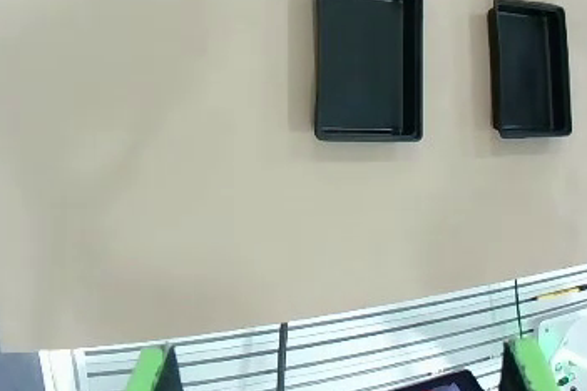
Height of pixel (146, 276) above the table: 0.000 m.
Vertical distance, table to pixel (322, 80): 0.023 m.
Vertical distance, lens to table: 0.626 m.
